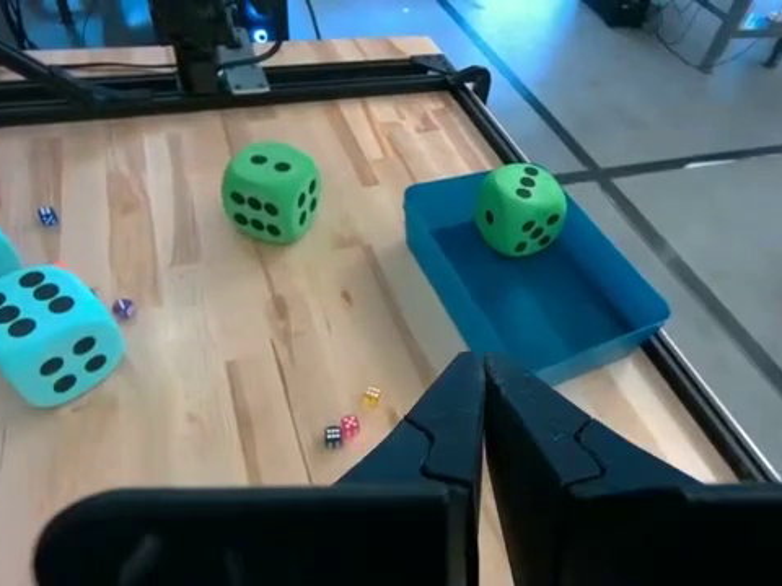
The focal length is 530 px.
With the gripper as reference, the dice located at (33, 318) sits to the left.
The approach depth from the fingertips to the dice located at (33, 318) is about 26.0 cm.
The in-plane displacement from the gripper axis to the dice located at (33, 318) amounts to 31.3 cm left and 10.1 cm down.
